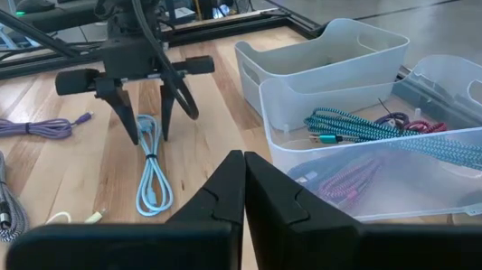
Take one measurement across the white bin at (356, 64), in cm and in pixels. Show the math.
True size ≈ 21.2 cm
Edge pixels: (242, 80), (408, 40)
Apparent size = √((408 − 242)² + (80 − 40)²) = 171 px
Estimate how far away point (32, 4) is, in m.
0.913
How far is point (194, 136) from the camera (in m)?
0.382
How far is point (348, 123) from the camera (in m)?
0.300
